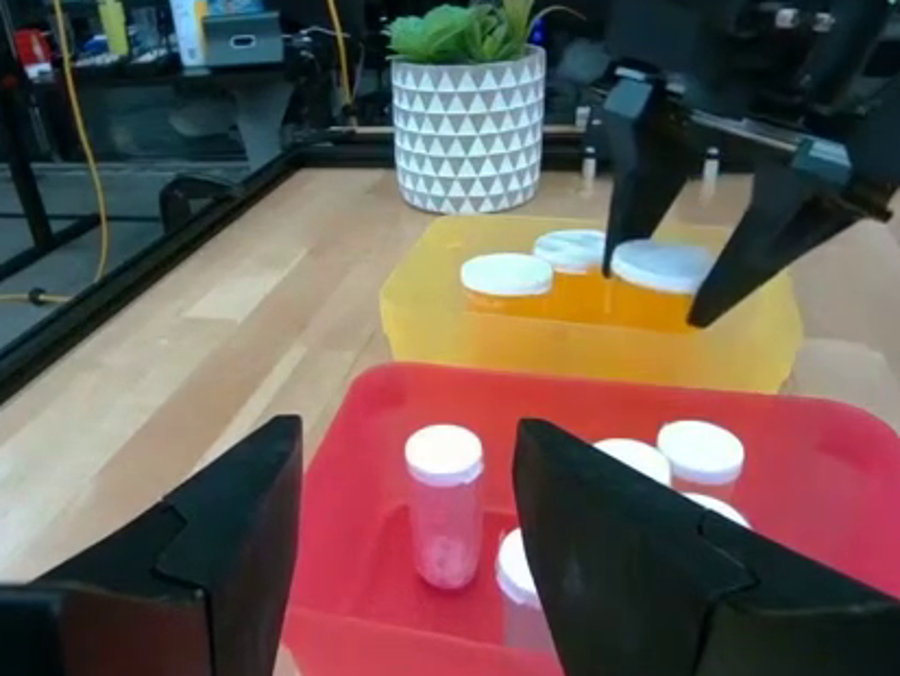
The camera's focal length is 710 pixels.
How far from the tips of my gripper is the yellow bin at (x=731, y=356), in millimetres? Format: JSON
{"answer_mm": 228}
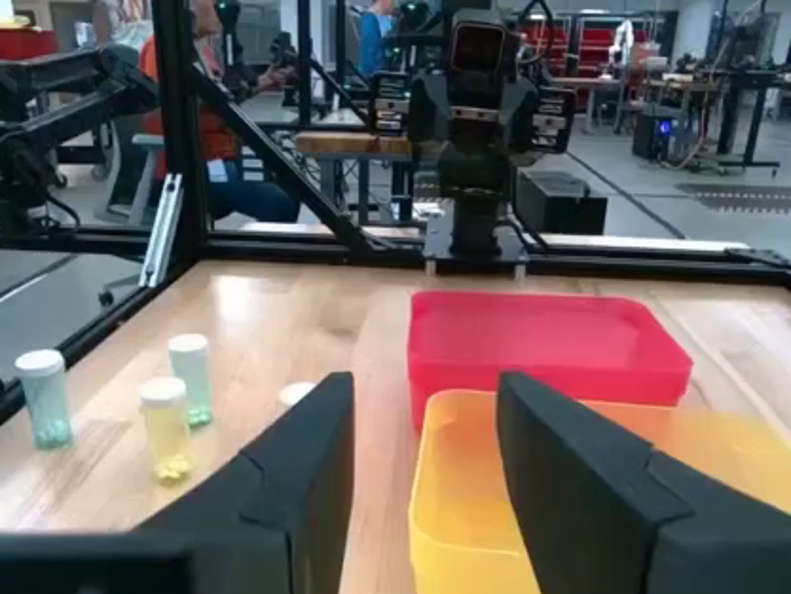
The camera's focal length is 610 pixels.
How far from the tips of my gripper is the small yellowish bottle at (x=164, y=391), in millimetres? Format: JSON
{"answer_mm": 306}
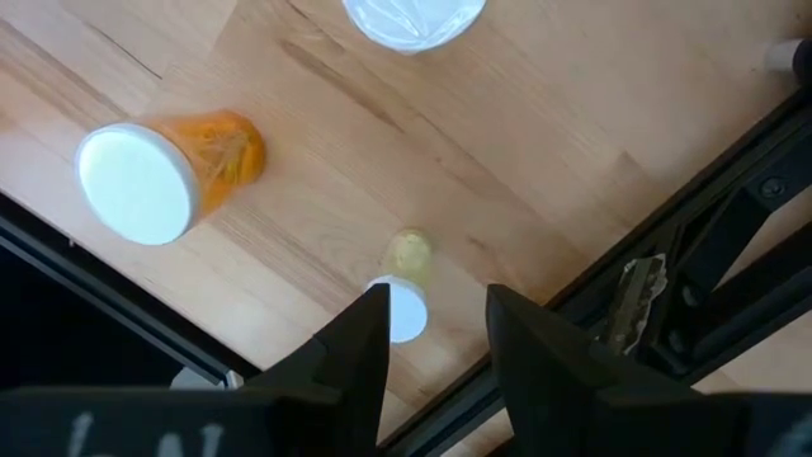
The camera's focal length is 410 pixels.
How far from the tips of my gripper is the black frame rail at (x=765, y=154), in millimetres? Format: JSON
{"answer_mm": 150}
